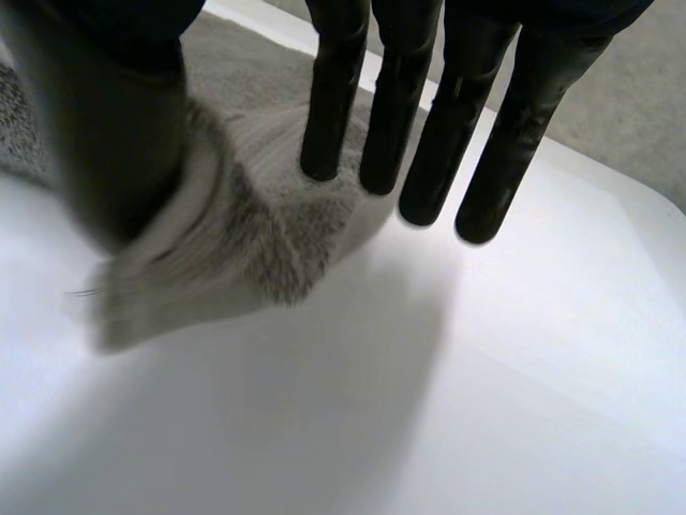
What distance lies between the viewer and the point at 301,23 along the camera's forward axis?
2.086ft

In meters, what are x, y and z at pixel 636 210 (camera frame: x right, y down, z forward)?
(0.330, -0.048, 0.465)

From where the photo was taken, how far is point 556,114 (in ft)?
2.003

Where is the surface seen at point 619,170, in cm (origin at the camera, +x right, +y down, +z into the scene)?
(41.2, -12.4, 61.6)

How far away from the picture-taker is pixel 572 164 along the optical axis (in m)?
0.541

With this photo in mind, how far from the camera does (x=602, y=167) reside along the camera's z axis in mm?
590

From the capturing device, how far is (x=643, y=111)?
57.2 centimetres

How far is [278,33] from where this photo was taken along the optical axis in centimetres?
56.1

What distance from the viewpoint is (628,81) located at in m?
0.562

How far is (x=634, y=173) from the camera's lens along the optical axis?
0.613 metres

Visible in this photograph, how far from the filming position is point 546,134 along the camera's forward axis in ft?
2.052
